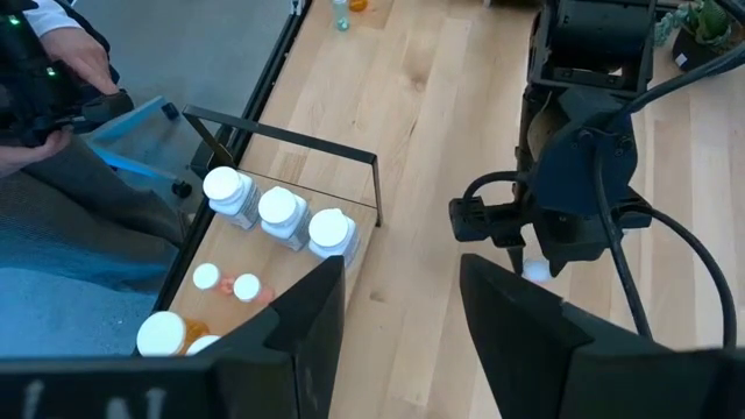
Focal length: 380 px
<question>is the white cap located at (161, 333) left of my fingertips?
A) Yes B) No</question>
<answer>A</answer>
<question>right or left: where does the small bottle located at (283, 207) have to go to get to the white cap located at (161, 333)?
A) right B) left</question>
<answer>B</answer>
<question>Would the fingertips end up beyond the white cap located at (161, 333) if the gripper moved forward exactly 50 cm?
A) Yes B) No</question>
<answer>A</answer>
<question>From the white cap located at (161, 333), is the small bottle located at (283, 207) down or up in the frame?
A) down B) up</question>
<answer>B</answer>
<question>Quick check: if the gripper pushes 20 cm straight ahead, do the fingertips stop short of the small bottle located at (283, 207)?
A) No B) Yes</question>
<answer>B</answer>
